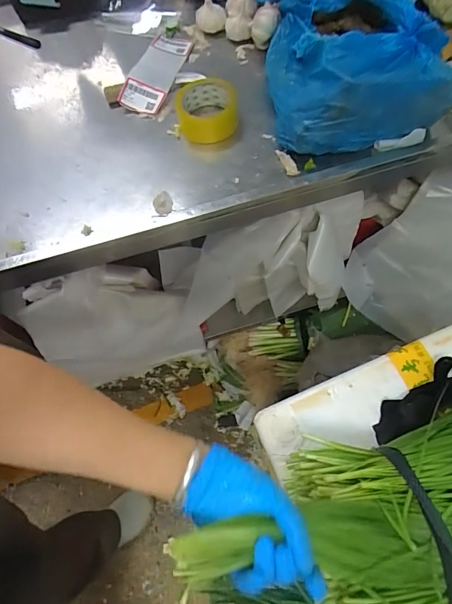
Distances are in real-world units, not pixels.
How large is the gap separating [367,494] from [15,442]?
0.363m

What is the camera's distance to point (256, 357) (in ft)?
3.905

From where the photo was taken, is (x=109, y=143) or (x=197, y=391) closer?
(x=109, y=143)

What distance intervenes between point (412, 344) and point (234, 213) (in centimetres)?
35.9

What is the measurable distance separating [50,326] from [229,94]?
1.800ft

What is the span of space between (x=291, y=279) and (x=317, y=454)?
0.466 metres

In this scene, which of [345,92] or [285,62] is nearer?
[345,92]

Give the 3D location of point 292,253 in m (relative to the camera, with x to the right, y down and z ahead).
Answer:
(0.126, -0.092, 0.750)

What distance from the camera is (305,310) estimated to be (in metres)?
1.161

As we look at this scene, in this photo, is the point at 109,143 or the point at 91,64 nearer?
the point at 109,143

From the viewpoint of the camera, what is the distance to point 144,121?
0.677 meters

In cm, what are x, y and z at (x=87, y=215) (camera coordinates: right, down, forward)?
(-21.1, -13.3, 59.9)

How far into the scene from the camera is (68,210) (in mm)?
607

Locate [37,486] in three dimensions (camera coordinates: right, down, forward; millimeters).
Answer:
(-551, 537, 1166)

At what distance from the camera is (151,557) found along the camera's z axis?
1.104 meters

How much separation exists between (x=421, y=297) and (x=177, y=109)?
0.719 meters

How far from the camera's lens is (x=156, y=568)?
1.091 metres

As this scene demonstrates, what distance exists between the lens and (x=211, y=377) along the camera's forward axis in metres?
1.272

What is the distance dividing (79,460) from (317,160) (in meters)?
0.523

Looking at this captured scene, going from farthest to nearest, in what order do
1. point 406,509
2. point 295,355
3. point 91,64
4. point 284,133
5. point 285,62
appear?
1. point 295,355
2. point 91,64
3. point 285,62
4. point 284,133
5. point 406,509

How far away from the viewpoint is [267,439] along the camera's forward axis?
0.605m

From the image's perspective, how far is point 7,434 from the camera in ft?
0.999

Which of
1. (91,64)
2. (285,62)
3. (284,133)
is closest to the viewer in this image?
(284,133)
